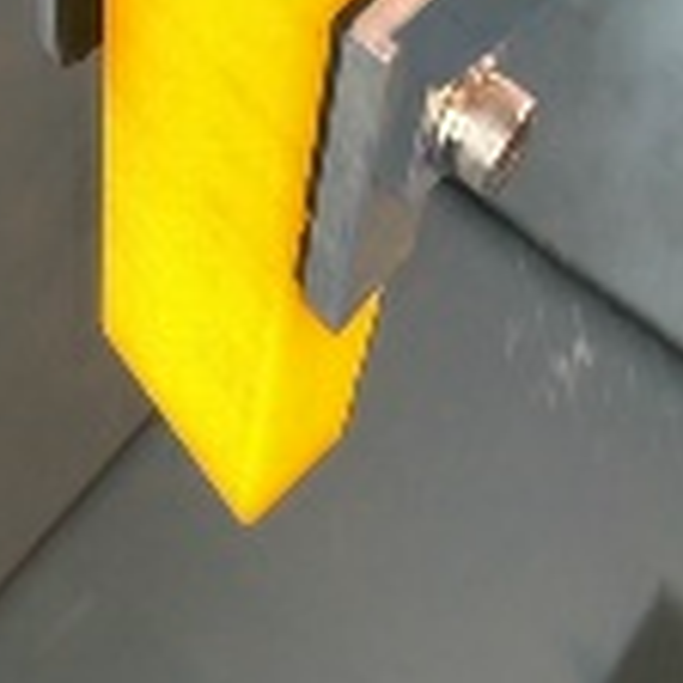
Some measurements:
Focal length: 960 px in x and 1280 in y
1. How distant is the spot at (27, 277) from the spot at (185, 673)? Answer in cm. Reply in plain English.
Between the spot at (185, 673) and the spot at (27, 277), the distance is 14.2 centimetres.
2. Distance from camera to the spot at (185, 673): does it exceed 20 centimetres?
yes
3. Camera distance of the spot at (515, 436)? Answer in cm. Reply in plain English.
The depth of the spot at (515, 436) is 47.8 centimetres.
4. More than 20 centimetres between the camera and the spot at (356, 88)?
no
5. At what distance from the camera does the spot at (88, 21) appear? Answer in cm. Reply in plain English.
In this image, the depth of the spot at (88, 21) is roughly 15.1 centimetres.
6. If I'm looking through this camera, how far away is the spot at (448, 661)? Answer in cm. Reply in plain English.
From the lens, the spot at (448, 661) is about 41.8 centimetres away.
